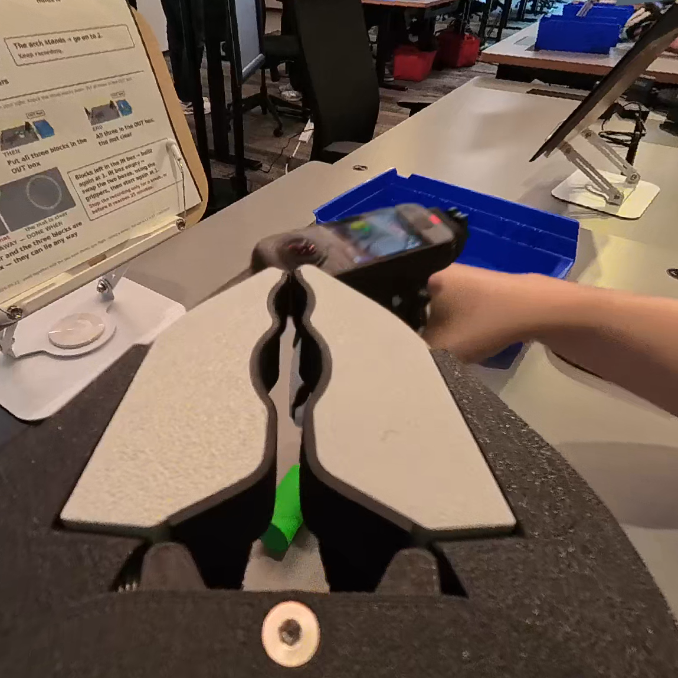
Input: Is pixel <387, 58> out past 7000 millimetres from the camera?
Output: Nope
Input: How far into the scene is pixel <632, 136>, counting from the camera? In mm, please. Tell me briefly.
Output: In this image, the depth of pixel <632, 136> is roughly 1329 millimetres.
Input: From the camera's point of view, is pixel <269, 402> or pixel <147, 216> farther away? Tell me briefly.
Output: Measured from the camera, the farther of pixel <147, 216> and pixel <269, 402> is pixel <147, 216>.
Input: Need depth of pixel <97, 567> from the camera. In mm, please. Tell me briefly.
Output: Pixel <97, 567> sits 58 millimetres from the camera.
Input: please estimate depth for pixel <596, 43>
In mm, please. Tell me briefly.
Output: Pixel <596, 43> appears at a camera distance of 1853 millimetres.
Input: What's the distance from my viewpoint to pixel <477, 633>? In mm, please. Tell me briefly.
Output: Pixel <477, 633> has a depth from the camera of 54 millimetres.
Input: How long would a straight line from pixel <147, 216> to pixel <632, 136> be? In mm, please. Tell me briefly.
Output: From pixel <147, 216> to pixel <632, 136> it is 1379 millimetres.
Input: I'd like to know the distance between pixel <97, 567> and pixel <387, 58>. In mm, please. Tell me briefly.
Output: Taking depth into account, pixel <97, 567> and pixel <387, 58> are 5337 millimetres apart.
